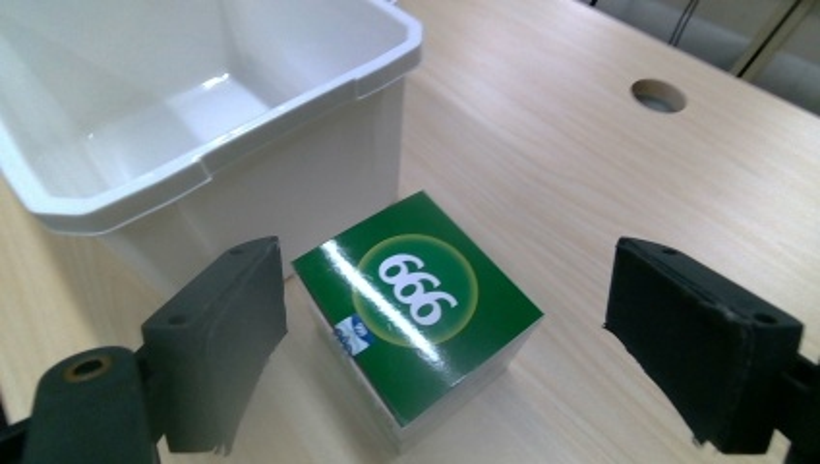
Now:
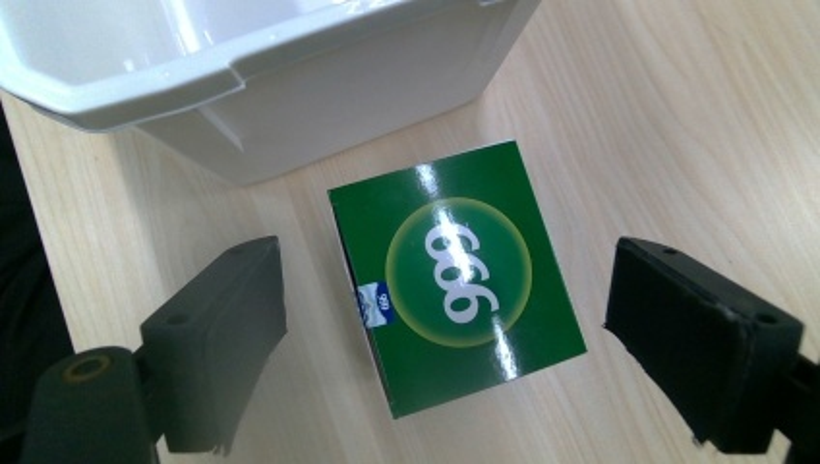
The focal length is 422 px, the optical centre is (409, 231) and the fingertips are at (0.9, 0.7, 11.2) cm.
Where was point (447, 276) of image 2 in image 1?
[406, 293]
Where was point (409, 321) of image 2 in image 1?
[387, 337]
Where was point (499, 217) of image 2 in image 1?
[432, 241]
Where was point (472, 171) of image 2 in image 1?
[400, 216]
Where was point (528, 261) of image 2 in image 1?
[468, 265]
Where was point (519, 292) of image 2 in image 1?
[469, 289]
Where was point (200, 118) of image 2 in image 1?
[176, 215]
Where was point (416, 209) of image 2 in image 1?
[366, 253]
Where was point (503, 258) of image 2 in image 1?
[446, 267]
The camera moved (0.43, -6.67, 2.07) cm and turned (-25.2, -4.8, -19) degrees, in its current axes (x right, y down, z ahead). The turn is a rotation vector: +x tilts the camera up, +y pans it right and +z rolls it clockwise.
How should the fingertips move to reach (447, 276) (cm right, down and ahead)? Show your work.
Same point in image 1: (406, 293)
Lens distortion: small
With the camera's turn undone = (406, 293) rotated by (25.2, 4.8, 19) degrees = (453, 108)
Disparity in y = 108 - 276 = -168 px
Pixels from centre = 108 - 231 = -123 px
Depth = (focal length * move down - pixels from centre * move ahead) / disparity = (422 * (-6.67) - (-123) * 2.07) / (-168) = (-2814.74 - (-254.61)) / (-168) = -2560.13 / (-168) = 15.2 cm
Right of the camera = (x - centre x) * depth / focal length = (447 - 409) * 15.2 / 422 = 1.4 cm
Down from the camera = (y - centre y) * depth / focal length = (276 - 231) * 15.2 / 422 = 1.6 cm
From the fingertips = (right, down, depth) - fingertips = (1.4, 1.6, 15.2) - (0.9, 0.7, 11.2) = (0.5, 0.9, 4.0) cm
Would closing now pinch that exact spot? no
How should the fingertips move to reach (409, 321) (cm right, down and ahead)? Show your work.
Same point in image 1: (387, 337)
Lens distortion: small
With the camera's turn undone = (387, 337) rotated by (25.2, 4.8, 19) degrees = (420, 145)
Disparity in y = 145 - 321 = -176 px
Pixels from centre = 145 - 231 = -86 px
Depth = (focal length * move down - pixels from centre * move ahead) / disparity = (422 * (-6.67) - (-86) * 2.07) / (-176) = (-2814.74 - (-178.02)) / (-176) = -2636.72 / (-176) = 15.0 cm
Right of the camera = (x - centre x) * depth / focal length = (409 - 409) * 15.0 / 422 = 0.0 cm
Down from the camera = (y - centre y) * depth / focal length = (321 - 231) * 15.0 / 422 = 3.2 cm
From the fingertips = (right, down, depth) - fingertips = (0.0, 3.2, 15.0) - (0.9, 0.7, 11.2) = (-0.9, 2.5, 3.8) cm
Would closing now pinch that exact spot? no
